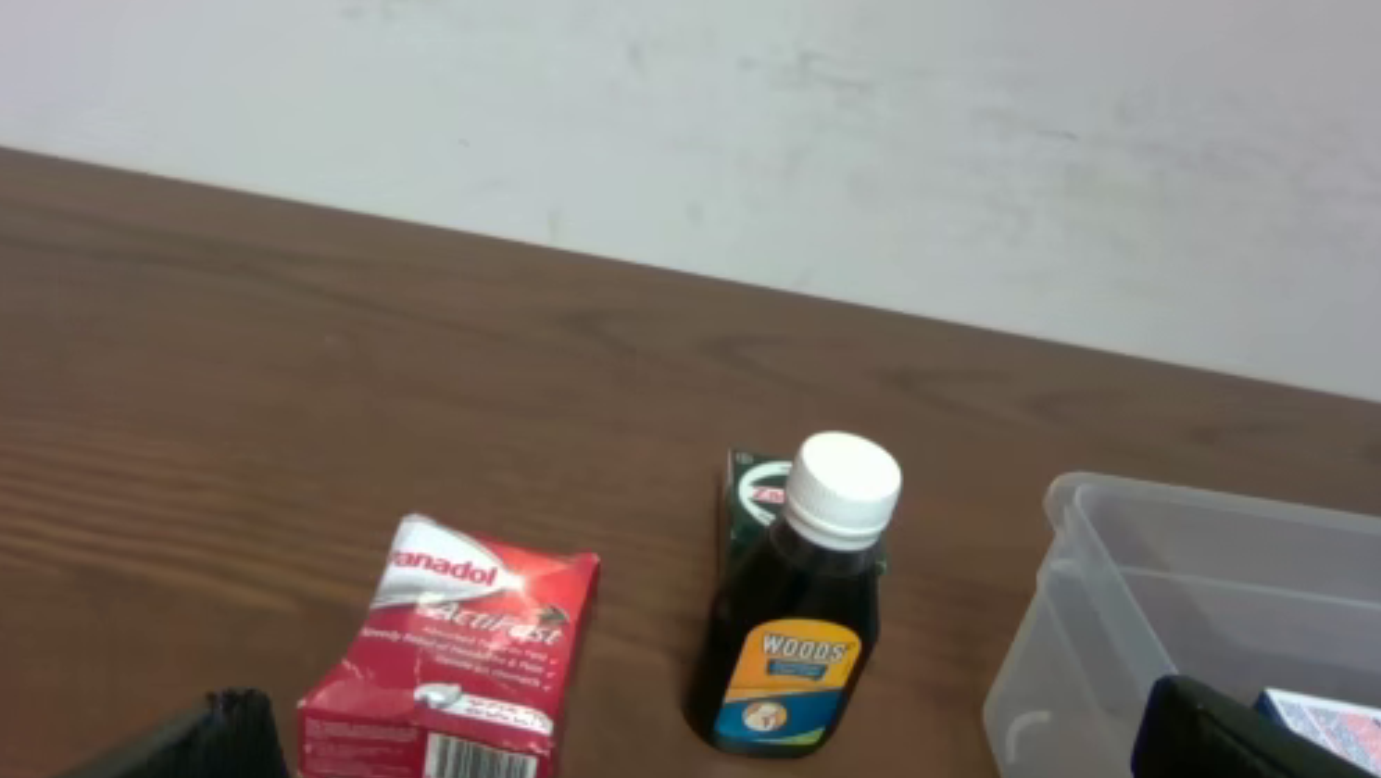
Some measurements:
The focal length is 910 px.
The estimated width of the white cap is 1.2in.
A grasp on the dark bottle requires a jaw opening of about 1.9in.
